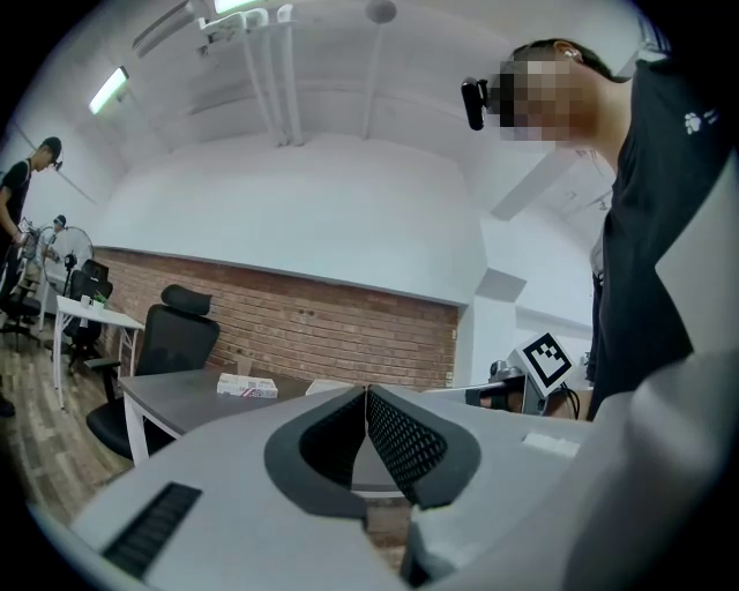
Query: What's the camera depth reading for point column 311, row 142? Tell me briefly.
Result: Point column 311, row 142 sits 144.6 cm from the camera.
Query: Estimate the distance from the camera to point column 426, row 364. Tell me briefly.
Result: The scene depth at point column 426, row 364 is 116.6 cm.
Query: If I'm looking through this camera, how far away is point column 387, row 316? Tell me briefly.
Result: The depth of point column 387, row 316 is 121.7 cm.
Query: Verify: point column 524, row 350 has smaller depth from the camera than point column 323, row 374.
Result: yes
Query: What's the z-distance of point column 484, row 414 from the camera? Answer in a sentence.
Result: Looking through the camera, point column 484, row 414 is about 6.2 cm away.
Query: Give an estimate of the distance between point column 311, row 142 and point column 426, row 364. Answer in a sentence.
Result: A string stretched from point column 311, row 142 to point column 426, row 364 would measure 237.0 cm.
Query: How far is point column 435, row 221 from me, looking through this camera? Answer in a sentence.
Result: The camera is separated from point column 435, row 221 by 132.3 cm.
